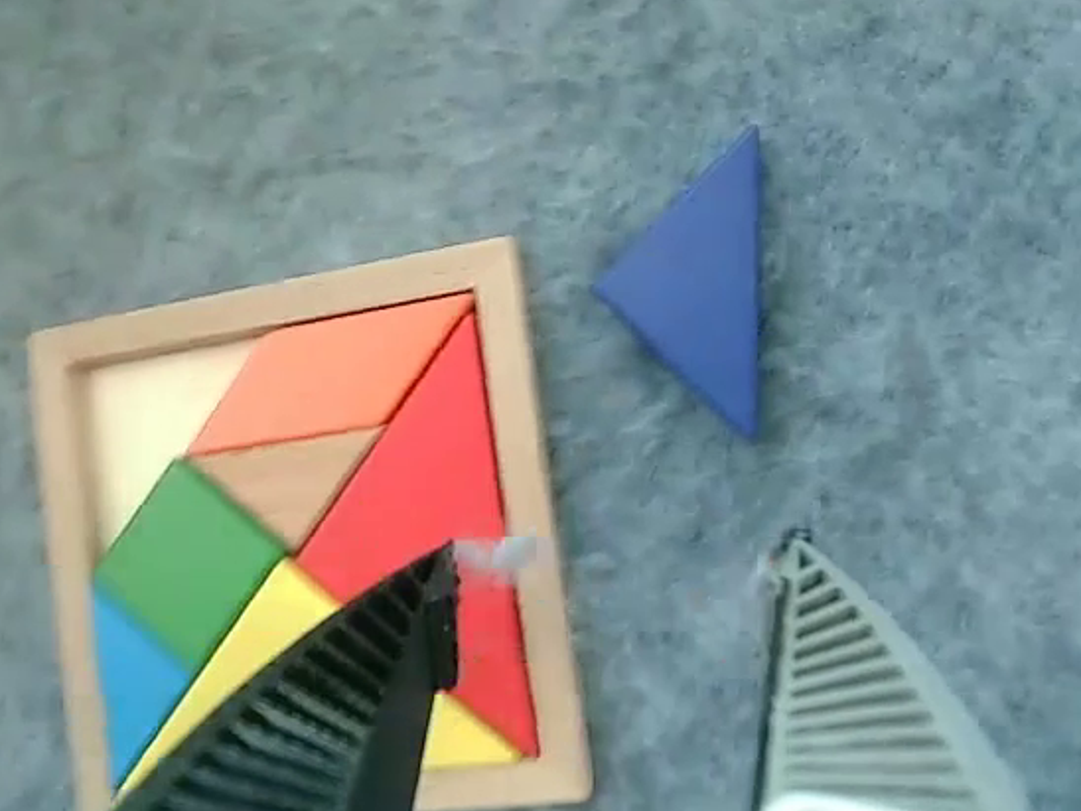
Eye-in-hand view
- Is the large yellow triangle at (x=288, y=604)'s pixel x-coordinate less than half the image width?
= yes
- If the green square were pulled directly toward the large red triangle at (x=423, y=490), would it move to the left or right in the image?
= right
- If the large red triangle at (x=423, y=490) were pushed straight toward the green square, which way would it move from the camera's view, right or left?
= left
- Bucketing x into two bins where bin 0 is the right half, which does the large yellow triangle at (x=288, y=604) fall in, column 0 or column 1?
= column 1
